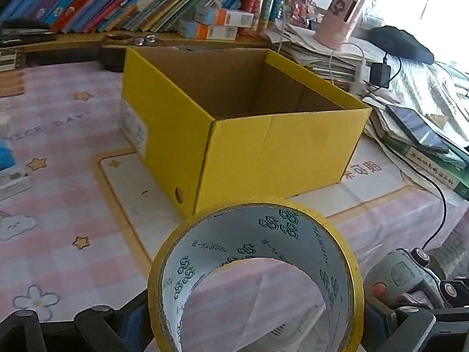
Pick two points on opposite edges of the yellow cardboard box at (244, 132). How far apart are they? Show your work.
True span ≈ 30.8 cm
Opposite edges: (123, 130), (360, 135)
Span in the image = √((360 − 123)² + (135 − 130)²) = 237 px
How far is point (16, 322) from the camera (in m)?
0.078
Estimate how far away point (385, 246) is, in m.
0.505
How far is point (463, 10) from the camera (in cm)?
172.3
